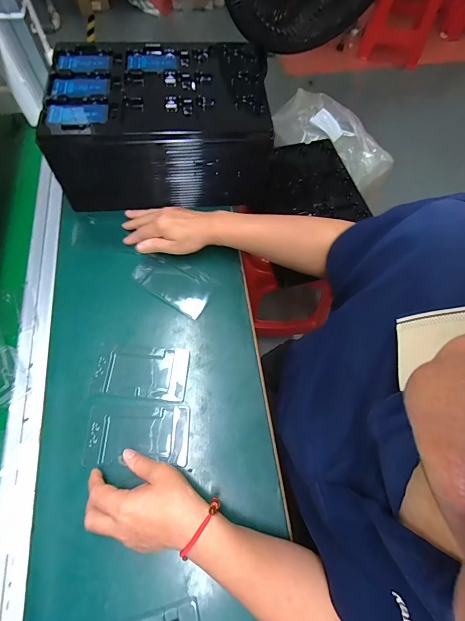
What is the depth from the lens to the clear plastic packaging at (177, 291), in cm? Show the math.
Edges: (139, 263), (207, 305)
Real size across the line of sight ≈ 12.6 cm
Size in the image = √((207 − 139)² + (305 − 263)²) = 80 px
Focal length ≈ 320 px
Depth = focal length × real size / size in the image = 320 × 12.6 / 80 = 50.4 cm
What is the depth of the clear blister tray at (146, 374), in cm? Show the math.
Edges: (94, 371), (187, 378)
Real size across the line of sight ≈ 13.1 cm
Size in the image = √((187 − 94)² + (378 − 371)²) = 93 px
Depth = focal length × real size / size in the image = 320 × 13.1 / 93 = 45.1 cm
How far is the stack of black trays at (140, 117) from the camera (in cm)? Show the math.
Edges: (36, 127), (272, 127)
Real size across the line of sight ≈ 40.4 cm
Size in the image = 272 − 36 = 236 px
Depth = focal length × real size / size in the image = 320 × 40.4 / 236 = 54.8 cm
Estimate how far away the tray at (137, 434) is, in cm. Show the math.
Edges: (87, 433), (189, 438)
Real size across the line of sight ≈ 13.2 cm
Size in the image = √((189 − 87)² + (438 − 433)²) = 102 px
Depth = focal length × real size / size in the image = 320 × 13.2 / 102 = 41.4 cm
